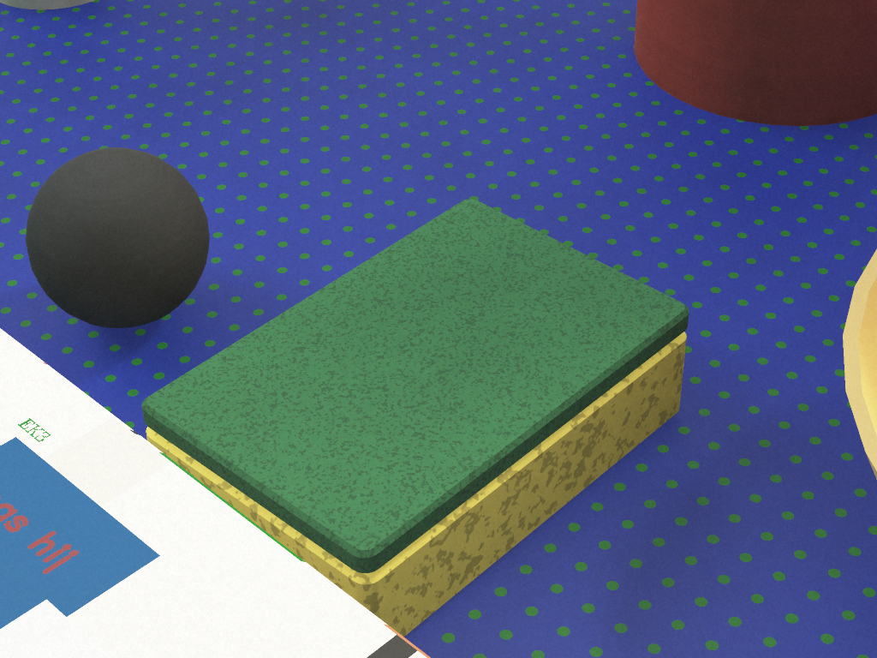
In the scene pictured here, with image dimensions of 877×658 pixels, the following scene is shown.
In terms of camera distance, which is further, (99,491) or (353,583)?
(353,583)

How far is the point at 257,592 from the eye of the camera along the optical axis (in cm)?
20.5

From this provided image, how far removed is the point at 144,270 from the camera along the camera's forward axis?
38.1 cm

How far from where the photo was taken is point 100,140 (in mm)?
474

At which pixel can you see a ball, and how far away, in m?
[117,237], 0.377 m

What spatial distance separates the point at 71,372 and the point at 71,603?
0.640 feet

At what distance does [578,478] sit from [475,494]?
36 mm

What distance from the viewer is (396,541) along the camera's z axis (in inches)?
12.11

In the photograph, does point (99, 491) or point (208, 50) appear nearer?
point (99, 491)

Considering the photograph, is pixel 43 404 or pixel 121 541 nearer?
pixel 121 541

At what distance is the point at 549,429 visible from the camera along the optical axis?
334 millimetres

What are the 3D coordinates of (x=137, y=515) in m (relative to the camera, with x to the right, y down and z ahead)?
(-0.039, 0.024, 0.216)

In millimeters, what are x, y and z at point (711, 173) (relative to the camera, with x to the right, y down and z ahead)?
(75, -43, 456)

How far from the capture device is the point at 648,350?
0.35m

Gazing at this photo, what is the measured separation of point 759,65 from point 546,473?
0.576ft

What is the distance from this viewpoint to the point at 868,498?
14.02 inches

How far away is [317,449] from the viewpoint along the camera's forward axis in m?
0.33

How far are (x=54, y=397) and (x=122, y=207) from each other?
0.490 ft
